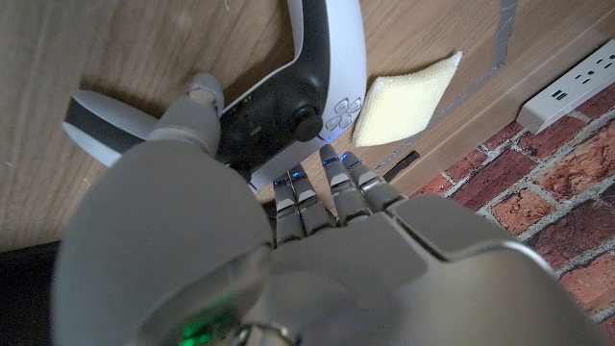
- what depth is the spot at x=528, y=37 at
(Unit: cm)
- Around 25.5 cm.
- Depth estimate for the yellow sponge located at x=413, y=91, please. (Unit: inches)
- Around 7.9 in.
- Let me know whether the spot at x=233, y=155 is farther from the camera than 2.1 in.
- yes
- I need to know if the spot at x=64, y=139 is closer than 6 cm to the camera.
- no
